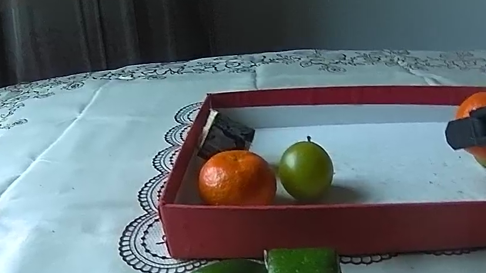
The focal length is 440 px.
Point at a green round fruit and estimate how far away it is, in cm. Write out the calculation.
Pixel: (305, 171)
Endpoints: (282, 186), (330, 157)
Size in pixels = sqrt((330 - 282)**2 + (186 - 157)**2) = 56 px
Actual size ~ 3.4 cm
Distance from the camera = focal length * actual size / size in pixels = 440 * 3.4 / 56 = 26.7 cm
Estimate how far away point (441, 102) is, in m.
0.366
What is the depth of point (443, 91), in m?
0.364
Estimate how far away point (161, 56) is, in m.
1.210
